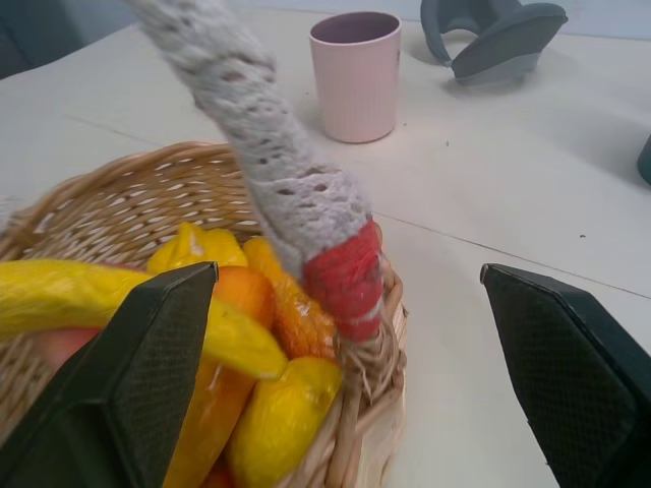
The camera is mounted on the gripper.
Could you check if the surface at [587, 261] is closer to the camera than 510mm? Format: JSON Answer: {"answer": true}
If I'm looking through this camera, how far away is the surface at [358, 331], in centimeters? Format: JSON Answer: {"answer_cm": 11.2}
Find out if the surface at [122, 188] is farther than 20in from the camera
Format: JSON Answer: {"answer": false}
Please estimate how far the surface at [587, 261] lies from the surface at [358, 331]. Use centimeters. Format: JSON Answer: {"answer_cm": 23.1}
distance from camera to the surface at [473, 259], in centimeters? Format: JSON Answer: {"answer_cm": 28.0}
